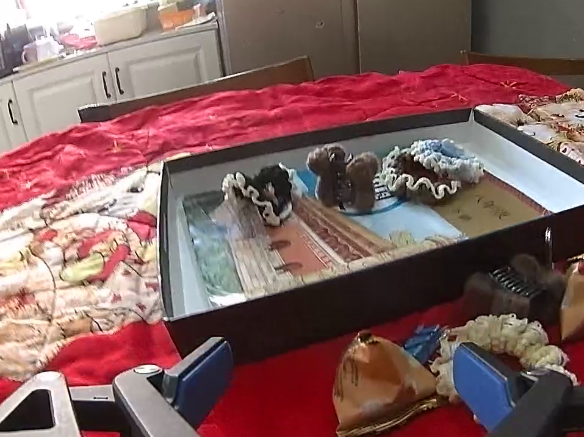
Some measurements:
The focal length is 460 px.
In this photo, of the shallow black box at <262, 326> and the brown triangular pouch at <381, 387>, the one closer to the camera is the brown triangular pouch.
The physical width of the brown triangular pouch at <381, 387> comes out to 2 in.
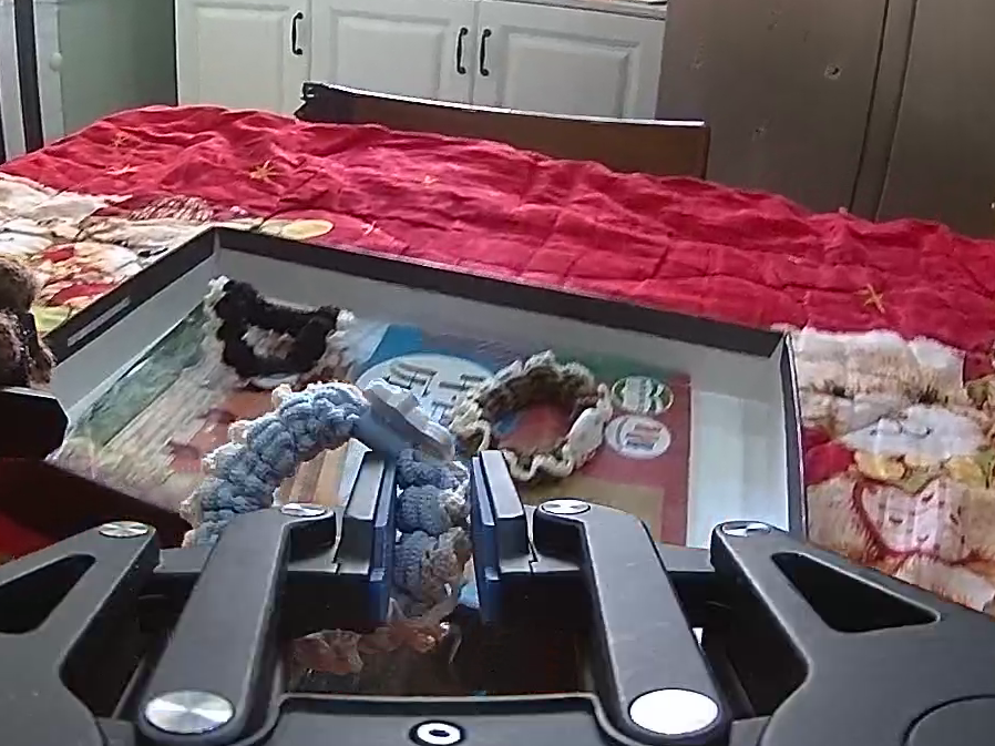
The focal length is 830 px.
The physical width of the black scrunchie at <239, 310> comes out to 2 in.
